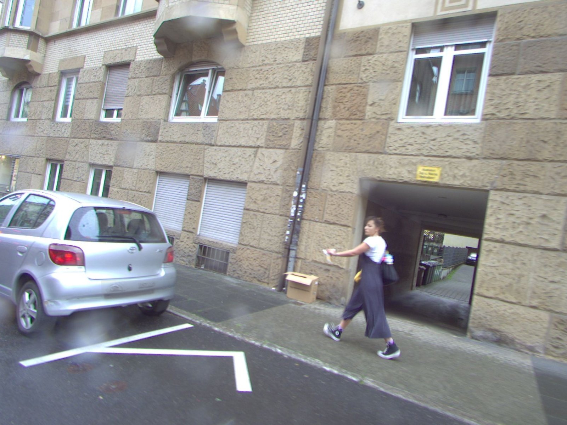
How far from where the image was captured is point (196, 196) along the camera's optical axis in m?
8.86

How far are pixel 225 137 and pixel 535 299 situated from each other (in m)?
6.87

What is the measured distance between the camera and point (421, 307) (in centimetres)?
1038

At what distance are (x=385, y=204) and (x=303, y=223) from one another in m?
3.93

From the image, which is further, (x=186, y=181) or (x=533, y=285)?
(x=186, y=181)

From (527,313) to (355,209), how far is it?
10.3 feet

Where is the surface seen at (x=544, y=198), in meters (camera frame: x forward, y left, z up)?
(4.99, -3.83, 0.19)

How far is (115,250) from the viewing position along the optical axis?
392 cm

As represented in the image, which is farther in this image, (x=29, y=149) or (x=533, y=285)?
(x=29, y=149)

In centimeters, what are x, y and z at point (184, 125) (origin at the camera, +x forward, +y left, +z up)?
(938, 259, 221)

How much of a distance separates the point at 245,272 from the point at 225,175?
90.2 inches

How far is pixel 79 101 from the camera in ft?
40.8

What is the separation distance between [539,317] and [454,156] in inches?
105

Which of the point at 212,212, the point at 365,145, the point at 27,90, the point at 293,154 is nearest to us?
the point at 365,145

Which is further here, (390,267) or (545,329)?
(545,329)

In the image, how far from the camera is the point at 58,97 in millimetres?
13445

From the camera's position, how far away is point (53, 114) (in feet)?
43.8

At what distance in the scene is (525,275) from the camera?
16.5 ft

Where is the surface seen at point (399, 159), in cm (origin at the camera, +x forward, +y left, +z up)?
(619, -208, 91)

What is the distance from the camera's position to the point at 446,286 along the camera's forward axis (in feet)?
57.2

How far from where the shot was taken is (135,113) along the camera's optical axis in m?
10.6

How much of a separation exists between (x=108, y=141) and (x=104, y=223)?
710 centimetres

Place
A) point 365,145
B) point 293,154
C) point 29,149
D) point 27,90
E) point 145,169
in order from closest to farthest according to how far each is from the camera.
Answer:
point 365,145, point 293,154, point 145,169, point 29,149, point 27,90
